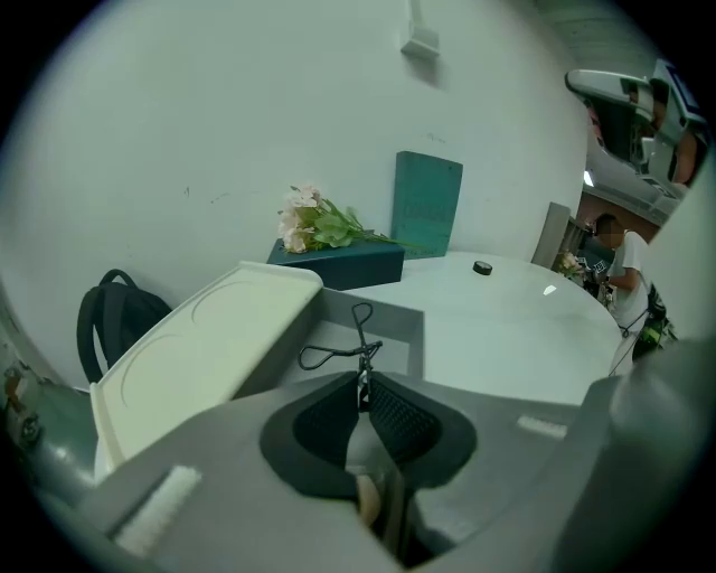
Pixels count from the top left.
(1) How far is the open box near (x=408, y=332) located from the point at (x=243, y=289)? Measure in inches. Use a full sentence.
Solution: The Euclidean distance from the open box near (x=408, y=332) to the point at (x=243, y=289) measures 7.9 inches.
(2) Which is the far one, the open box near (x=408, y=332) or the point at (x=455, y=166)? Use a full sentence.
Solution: Of the open box near (x=408, y=332) and the point at (x=455, y=166), the more remote from the camera is the point at (x=455, y=166).
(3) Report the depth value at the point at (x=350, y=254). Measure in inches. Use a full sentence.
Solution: From the lens, the point at (x=350, y=254) is about 10.6 inches away.
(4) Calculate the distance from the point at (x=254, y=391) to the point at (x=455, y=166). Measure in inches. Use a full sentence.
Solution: The direct distance between the point at (x=254, y=391) and the point at (x=455, y=166) works out to 20.6 inches.
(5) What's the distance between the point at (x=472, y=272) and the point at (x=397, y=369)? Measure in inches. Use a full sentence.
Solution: The distance separating the point at (x=472, y=272) and the point at (x=397, y=369) is roughly 13.6 inches.
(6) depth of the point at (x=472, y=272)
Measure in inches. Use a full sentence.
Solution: The camera sees the point at (x=472, y=272) at a depth of 14.9 inches.
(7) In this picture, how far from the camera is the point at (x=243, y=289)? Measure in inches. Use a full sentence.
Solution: The distance from the camera to the point at (x=243, y=289) is 6.9 inches.
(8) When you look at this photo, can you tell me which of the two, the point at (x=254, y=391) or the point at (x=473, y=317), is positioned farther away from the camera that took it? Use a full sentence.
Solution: Of the two, the point at (x=254, y=391) and the point at (x=473, y=317), the farther is the point at (x=473, y=317).
